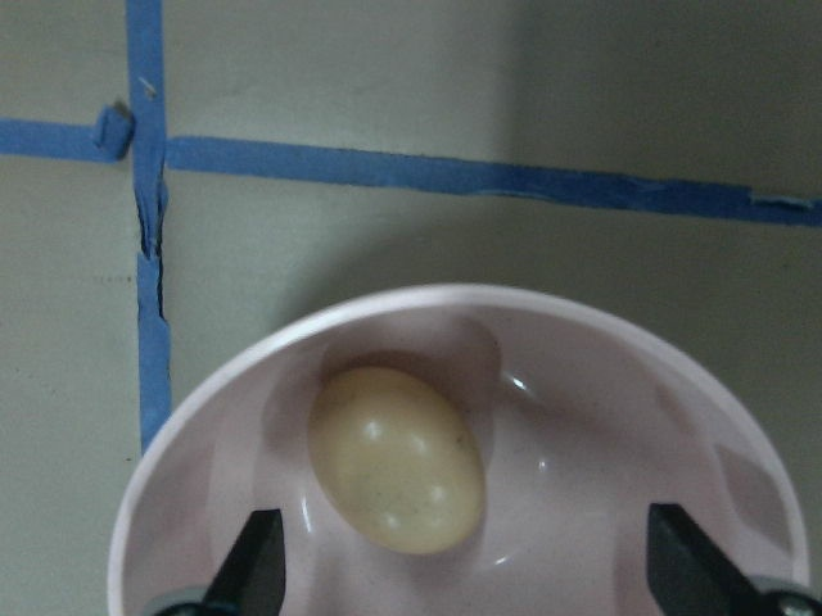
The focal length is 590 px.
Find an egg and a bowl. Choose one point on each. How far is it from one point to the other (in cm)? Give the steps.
Egg: at (392, 448), depth ≈ 16.1 cm
Bowl: at (597, 422), depth ≈ 17.3 cm
Offset across the image ≈ 6.0 cm
Depth offset = 17.3 - 16.1 = 1.2 cm
Straight-line distance = sqrt(offset across the image^2 + depth offset^2) = sqrt(6.0^2 + 1.2^2) = 6.1 cm
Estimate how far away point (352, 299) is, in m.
0.18
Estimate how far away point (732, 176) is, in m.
0.17
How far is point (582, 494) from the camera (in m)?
0.18
